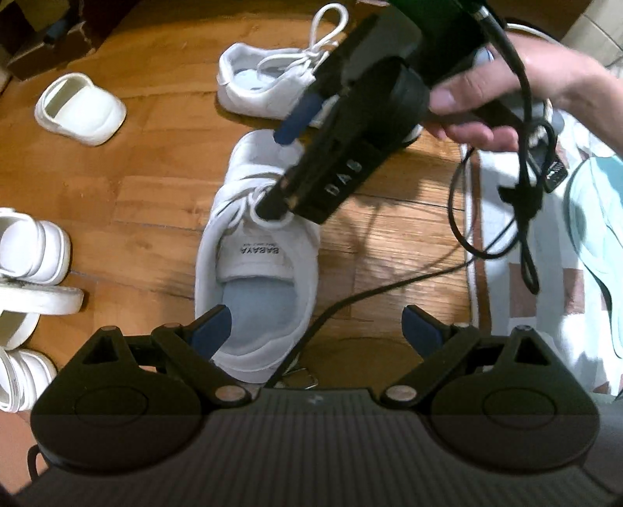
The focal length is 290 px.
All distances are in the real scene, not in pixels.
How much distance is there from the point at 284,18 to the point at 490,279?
1.798 ft

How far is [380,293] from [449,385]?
25.4cm

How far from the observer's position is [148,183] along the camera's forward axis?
32.4cm

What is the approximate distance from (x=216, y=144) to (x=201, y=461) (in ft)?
1.196

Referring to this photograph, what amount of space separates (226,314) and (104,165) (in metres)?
0.366

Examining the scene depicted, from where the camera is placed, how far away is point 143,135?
1.117 feet

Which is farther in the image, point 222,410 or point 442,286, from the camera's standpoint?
point 442,286

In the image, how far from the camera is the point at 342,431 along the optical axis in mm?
51

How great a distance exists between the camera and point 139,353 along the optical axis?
0.080 meters

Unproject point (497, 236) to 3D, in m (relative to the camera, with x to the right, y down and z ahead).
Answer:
(0.241, -0.016, 0.341)

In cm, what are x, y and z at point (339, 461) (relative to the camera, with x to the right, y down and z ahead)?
(0.4, 3.9, 4.3)

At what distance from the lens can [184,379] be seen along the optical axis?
6.8cm

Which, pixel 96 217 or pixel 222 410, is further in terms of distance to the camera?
pixel 96 217

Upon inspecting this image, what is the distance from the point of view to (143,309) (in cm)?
28.8

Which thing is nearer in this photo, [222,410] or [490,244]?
[222,410]

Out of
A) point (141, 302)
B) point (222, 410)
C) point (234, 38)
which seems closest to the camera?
point (222, 410)

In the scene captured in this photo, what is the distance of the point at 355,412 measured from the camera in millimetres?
57

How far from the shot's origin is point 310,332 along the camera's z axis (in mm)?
296

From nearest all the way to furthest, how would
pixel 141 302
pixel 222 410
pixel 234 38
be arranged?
pixel 222 410, pixel 141 302, pixel 234 38

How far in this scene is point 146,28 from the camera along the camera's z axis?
40.4 centimetres

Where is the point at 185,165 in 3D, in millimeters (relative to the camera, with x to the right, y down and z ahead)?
(-170, -106, 333)

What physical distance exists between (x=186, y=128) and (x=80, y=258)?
23.2 cm

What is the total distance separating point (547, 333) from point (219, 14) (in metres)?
0.800
